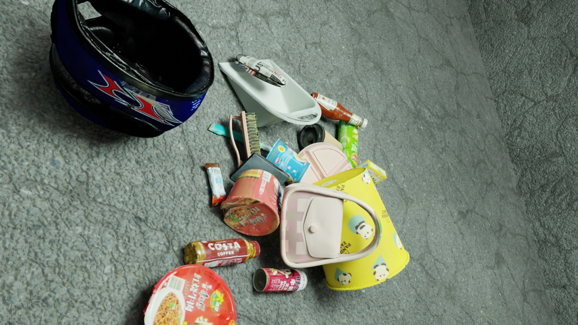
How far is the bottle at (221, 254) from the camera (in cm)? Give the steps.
Edges: (184, 255), (260, 249)
Actual span ~ 16.7 cm
Apparent span = sqrt((260 - 184)**2 + (255 - 249)**2) = 76 px
Focal length ~ 410 px
Distance = focal length * actual span / apparent span = 410 * 16.7 / 76 = 90.1 cm
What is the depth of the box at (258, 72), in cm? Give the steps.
Edges: (235, 57), (286, 83)
Actual span ~ 16.0 cm
Apparent span = sqrt((286 - 235)**2 + (83 - 57)**2) = 57 px
Distance = focal length * actual span / apparent span = 410 * 16.0 / 57 = 115.1 cm
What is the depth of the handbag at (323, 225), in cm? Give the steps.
Edges: (280, 225), (380, 225)
Actual span ~ 23.3 cm
Apparent span = 380 - 280 = 100 px
Distance = focal length * actual span / apparent span = 410 * 23.3 / 100 = 95.5 cm
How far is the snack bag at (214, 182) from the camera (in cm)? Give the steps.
Edges: (210, 162), (218, 205)
Actual span ~ 10.2 cm
Apparent span = sqrt((218 - 210)**2 + (205 - 162)**2) = 44 px
Distance = focal length * actual span / apparent span = 410 * 10.2 / 44 = 95.0 cm
